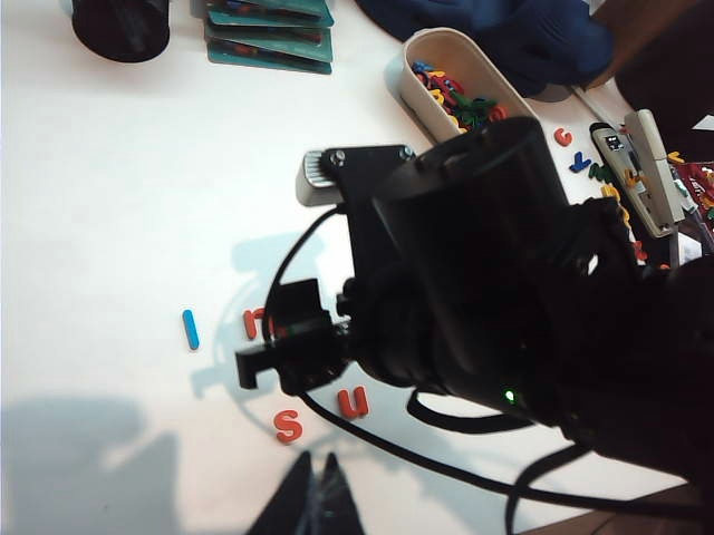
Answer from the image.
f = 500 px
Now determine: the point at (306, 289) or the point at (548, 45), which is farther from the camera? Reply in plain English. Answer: It's the point at (548, 45).
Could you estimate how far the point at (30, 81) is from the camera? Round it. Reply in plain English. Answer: That's 43 cm.
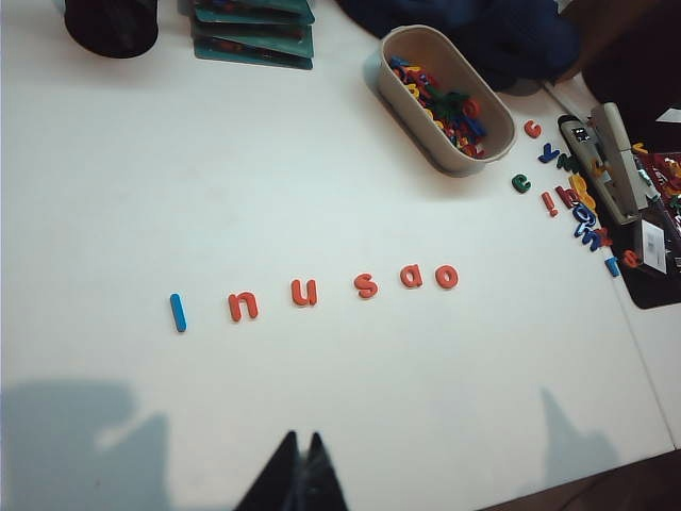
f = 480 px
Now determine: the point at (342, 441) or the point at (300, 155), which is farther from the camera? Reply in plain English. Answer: It's the point at (300, 155).
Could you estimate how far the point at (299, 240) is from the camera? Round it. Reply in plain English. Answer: That's 47 cm.
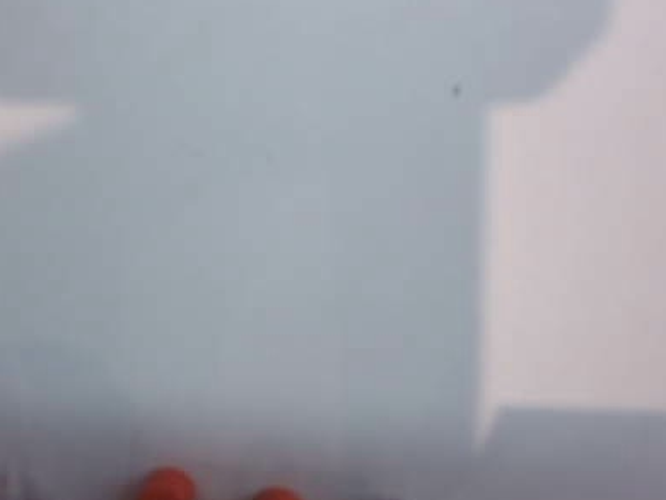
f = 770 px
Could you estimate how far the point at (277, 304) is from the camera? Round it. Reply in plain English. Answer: That's 10 cm.
